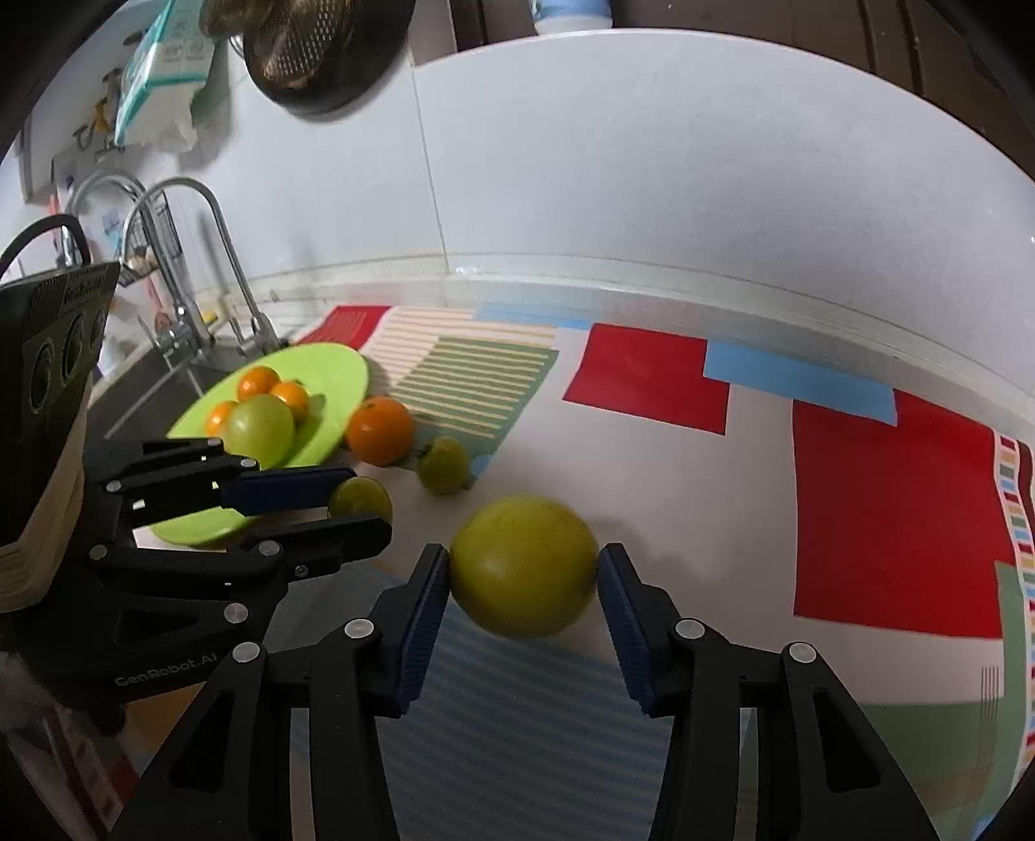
Would a robot that picked up the yellow-green fruit at pixel (522, 559) and carried it to the green plate at pixel (332, 372) need to move it farther from the camera or closer to the camera?
farther

To reach the yellow-green fruit at pixel (522, 559), does the green plate at pixel (332, 372) need to go left or right, judging by the image?
right

On the screen, which way vertically is the green plate at pixel (332, 372) from the yellow-green fruit at pixel (522, 559)? Up or down?
up

Is the green apple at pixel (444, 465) narrow enough to grasp if the fingers open to 2 in? Reply YES or NO.
YES

To be at the yellow-green fruit at pixel (522, 559), must the green apple go farther from the camera or closer to it?
closer

